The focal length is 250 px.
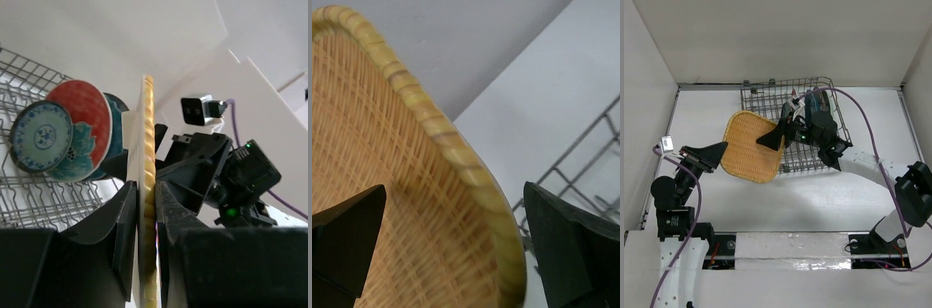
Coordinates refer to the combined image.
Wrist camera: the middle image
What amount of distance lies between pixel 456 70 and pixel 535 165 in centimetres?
32.2

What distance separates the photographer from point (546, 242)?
0.111 meters

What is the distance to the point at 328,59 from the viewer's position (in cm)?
15.5

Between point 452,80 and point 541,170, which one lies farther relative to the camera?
point 452,80

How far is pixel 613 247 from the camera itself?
0.061 meters

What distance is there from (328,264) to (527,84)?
1.713 ft

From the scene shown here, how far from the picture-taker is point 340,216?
94 millimetres

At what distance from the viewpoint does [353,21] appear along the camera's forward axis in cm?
11.7

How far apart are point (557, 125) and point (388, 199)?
365mm

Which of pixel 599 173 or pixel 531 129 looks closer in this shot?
pixel 599 173

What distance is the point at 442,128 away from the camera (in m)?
0.095

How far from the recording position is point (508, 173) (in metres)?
0.466

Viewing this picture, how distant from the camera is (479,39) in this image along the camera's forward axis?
588 mm

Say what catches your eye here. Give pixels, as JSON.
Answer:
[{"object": "rack wires", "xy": [616, 154]}]

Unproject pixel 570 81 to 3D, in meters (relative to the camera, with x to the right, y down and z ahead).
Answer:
(0.193, -0.134, 0.466)

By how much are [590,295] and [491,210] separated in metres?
0.038

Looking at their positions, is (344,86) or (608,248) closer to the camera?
(608,248)

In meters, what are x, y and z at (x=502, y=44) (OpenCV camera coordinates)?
(0.089, -0.263, 0.610)
